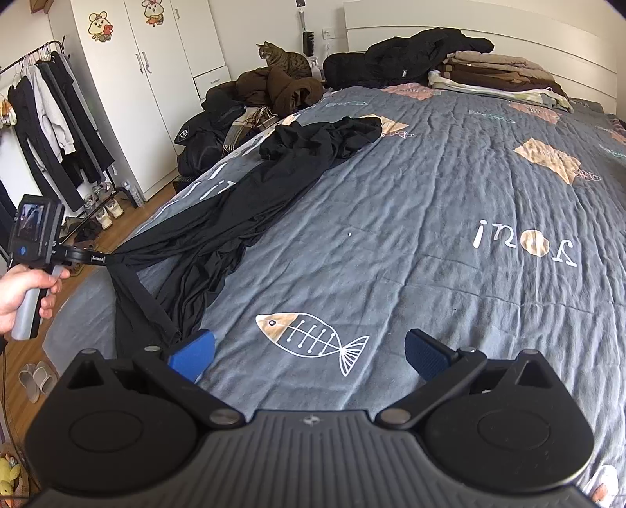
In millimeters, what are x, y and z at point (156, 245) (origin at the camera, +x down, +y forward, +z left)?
(-31, 493, 290)

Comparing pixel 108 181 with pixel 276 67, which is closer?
pixel 276 67

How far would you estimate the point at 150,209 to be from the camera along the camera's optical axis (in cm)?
174.5

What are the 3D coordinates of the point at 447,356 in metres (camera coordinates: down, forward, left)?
(0.034, 0.091, -0.049)

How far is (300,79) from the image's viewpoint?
3.386 ft

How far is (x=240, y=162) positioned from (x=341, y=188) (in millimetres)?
325

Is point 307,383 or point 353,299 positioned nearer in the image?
point 307,383

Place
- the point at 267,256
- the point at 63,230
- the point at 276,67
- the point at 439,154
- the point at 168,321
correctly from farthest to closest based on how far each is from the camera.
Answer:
1. the point at 63,230
2. the point at 276,67
3. the point at 439,154
4. the point at 267,256
5. the point at 168,321

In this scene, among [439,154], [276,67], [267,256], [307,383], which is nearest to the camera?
[307,383]

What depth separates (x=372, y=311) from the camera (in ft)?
1.144

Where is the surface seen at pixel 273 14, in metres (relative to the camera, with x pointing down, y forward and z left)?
(-1.746, 1.482, 0.259)

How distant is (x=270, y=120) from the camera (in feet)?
3.499

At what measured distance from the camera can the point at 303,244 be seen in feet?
1.484

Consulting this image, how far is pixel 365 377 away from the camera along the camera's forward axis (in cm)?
29.0

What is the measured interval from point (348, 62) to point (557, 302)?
1.353 m

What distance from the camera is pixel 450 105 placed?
2.772 ft

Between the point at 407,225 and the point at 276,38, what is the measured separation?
197.5 cm

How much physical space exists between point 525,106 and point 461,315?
3.641 feet

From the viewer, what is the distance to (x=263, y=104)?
110.7 cm

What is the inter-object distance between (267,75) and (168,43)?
113.8 centimetres

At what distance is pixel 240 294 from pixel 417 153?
500mm

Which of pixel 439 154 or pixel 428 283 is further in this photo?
pixel 439 154

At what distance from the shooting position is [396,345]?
310 mm
